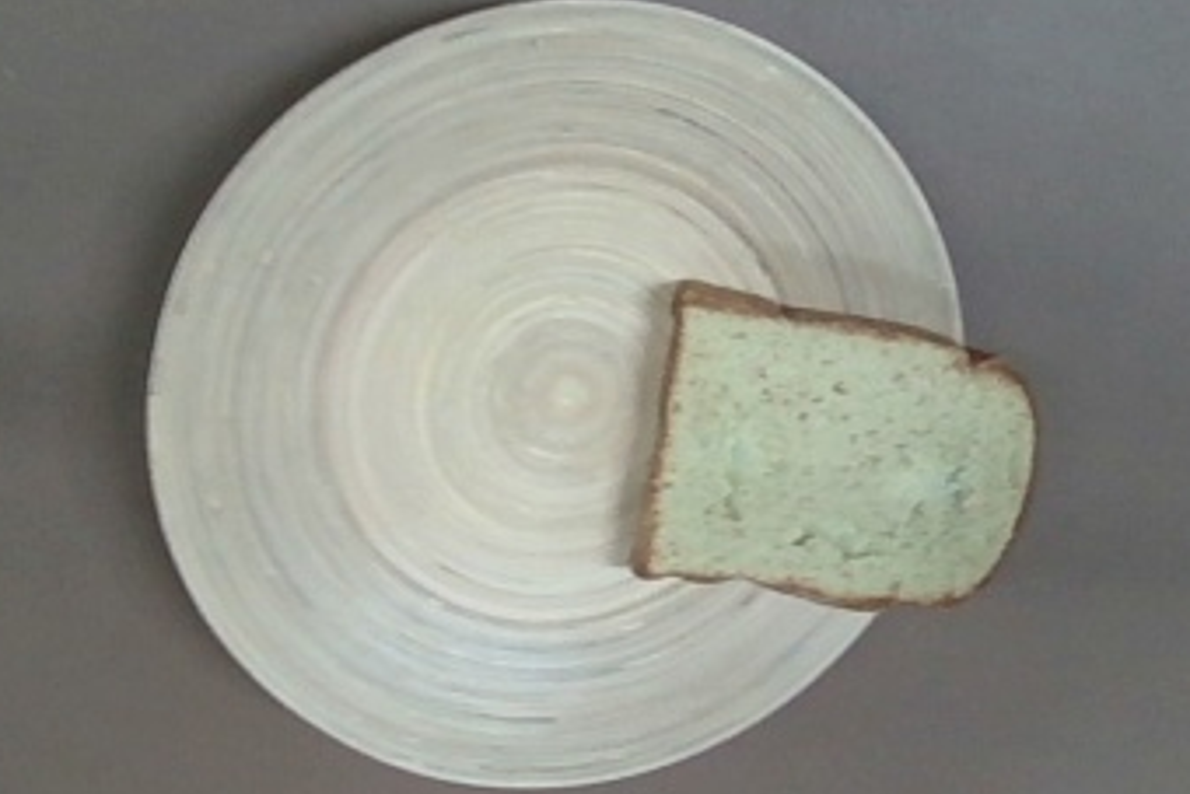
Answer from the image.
How wide does the bread near [838, 452] measure in m? Return JSON.
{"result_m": 0.139}

I'd like the distance from the camera to the plate near [411, 323]. Report lengths in m. Return JSON.
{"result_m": 0.499}

how far away is the bread near [838, 452] from the plate near [411, 323]
Report lengths in m. Return JSON.
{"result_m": 0.166}

